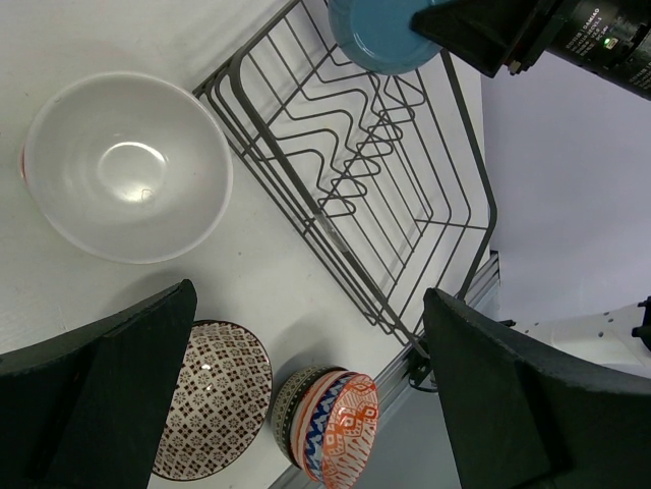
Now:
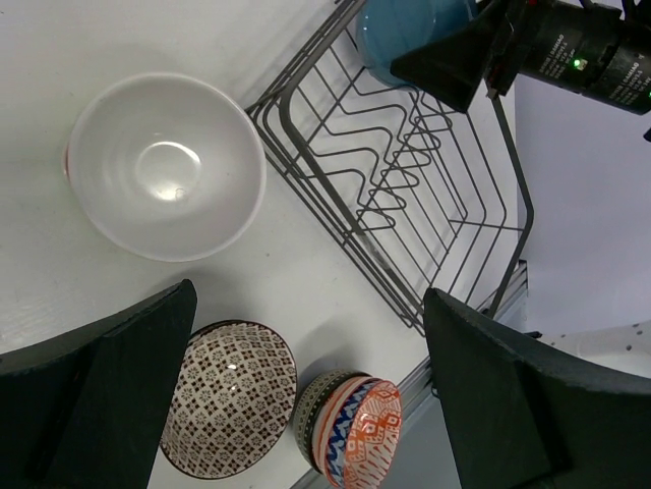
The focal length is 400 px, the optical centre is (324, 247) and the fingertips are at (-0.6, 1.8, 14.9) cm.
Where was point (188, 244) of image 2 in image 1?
[156, 245]
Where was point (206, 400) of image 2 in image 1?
[181, 402]
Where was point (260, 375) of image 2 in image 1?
[236, 374]
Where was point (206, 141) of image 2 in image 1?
[171, 140]
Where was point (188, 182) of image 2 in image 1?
[154, 183]
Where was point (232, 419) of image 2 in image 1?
[208, 419]
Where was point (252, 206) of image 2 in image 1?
[220, 204]
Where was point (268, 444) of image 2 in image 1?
[245, 443]
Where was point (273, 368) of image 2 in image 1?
[248, 366]
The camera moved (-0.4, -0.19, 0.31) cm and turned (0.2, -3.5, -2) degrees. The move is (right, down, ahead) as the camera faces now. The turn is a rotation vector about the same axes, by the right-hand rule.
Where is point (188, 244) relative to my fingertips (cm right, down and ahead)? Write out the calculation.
Match in image 1: (156, 245)
Lens distortion: small
With the camera's turn undone = (156, 245) rotated by (-0.2, 3.5, 2) degrees = (184, 241)
Disparity in x = 184 - 188 = -4 px, too small to triangulate
Depth ~ 26.9 cm
Right of the camera = (x - centre x) * depth / focal length = (188 - 324) * 26.9 / 400 = -9.1 cm
Down from the camera = (y - centre y) * depth / focal length = (244 - 247) * 26.9 / 400 = -0.2 cm
From the fingertips = (right, down, depth) - fingertips = (-9.1, -0.2, 26.9) - (-0.6, 1.8, 14.9) = (-8.5, -2.0, 12.0) cm
Between the fingers? no
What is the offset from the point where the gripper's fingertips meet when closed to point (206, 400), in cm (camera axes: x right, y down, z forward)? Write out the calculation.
Match in image 1: (181, 402)
Lens distortion: small
With the camera's turn undone = (181, 402) rotated by (-0.2, 3.5, 2) degrees = (203, 396)
Disparity in y = 396 - 400 = -4 px, too small to triangulate
Depth ~ 29.5 cm
Right of the camera = (x - centre x) * depth / focal length = (206 - 324) * 29.5 / 400 = -8.7 cm
Down from the camera = (y - centre y) * depth / focal length = (400 - 247) * 29.5 / 400 = 11.3 cm
From the fingertips = (right, down, depth) - fingertips = (-8.7, 11.3, 29.5) - (-0.6, 1.8, 14.9) = (-8.1, 9.5, 14.6) cm
Between the fingers? no
